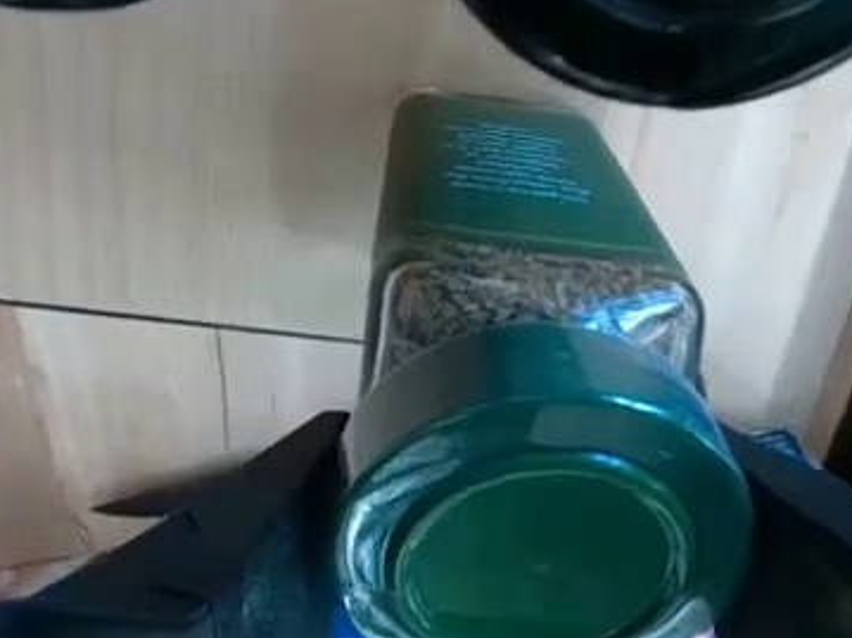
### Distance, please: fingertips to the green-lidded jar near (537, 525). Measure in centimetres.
3.5 centimetres.

